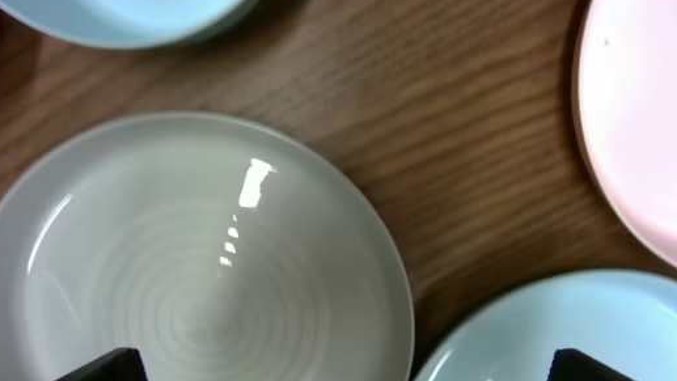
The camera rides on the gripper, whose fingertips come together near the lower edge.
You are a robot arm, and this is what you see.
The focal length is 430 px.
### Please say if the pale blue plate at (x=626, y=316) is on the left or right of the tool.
right

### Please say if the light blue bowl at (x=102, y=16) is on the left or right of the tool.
left

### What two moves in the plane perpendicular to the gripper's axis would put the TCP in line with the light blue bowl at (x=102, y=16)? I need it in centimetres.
left: 9.7cm and up: 7.5cm

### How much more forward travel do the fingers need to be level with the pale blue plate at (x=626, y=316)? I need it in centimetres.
approximately 9.6cm

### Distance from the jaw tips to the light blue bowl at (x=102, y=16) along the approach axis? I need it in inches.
approximately 4.6in

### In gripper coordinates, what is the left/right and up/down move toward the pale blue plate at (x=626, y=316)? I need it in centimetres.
right: 13.9cm and down: 5.7cm

